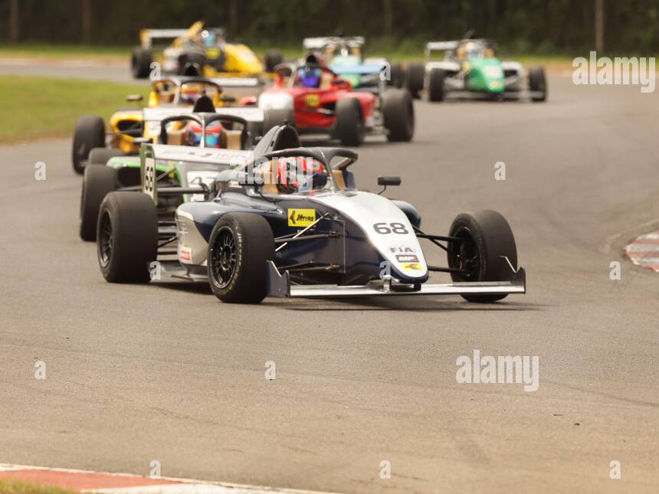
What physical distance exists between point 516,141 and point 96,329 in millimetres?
15792

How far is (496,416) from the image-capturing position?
31.4 feet

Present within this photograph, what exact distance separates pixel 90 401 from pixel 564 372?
286cm

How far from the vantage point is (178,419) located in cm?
936

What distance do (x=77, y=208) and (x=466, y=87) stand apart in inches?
686

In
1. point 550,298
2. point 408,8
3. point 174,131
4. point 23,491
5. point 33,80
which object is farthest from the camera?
point 408,8

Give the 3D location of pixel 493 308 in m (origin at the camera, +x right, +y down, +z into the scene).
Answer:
(1.19, 0.45, 13.50)

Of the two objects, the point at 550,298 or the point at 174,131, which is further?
the point at 174,131

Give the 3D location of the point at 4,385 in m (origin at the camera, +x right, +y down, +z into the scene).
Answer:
(-1.81, 0.77, 10.25)

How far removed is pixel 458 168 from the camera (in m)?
23.9

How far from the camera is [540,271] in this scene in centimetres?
1578

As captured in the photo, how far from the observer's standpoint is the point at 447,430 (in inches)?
362

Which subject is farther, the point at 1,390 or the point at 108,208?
the point at 108,208

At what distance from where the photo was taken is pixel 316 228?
543 inches

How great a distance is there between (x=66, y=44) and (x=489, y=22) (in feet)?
55.6

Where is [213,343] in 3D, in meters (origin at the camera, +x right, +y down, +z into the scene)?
(-0.74, 0.62, 11.76)

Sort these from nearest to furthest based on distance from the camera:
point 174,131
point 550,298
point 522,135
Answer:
point 550,298
point 174,131
point 522,135

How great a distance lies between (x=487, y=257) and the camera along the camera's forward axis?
13705mm

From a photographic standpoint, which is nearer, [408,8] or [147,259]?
[147,259]

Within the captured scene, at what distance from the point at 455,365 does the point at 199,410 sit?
2.01 m

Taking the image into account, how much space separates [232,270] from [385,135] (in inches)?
589

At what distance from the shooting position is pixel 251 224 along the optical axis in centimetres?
1332

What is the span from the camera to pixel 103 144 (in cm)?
2306
